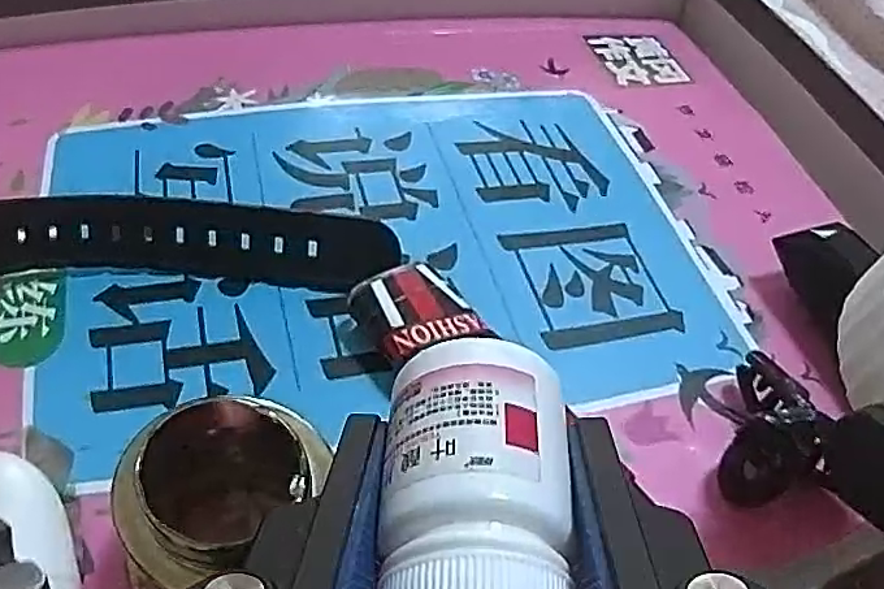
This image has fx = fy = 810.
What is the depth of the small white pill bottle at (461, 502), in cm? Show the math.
True size ~ 2.4 cm
Opposite edges: (382, 502), (571, 502)
Size in pixels = 571 - 382 = 189 px
Distance = focal length * true size / size in pixels = 810 * 2.4 / 189 = 10.3 cm
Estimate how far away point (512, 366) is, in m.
0.11
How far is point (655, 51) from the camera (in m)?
0.28
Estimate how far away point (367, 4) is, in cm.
26.4
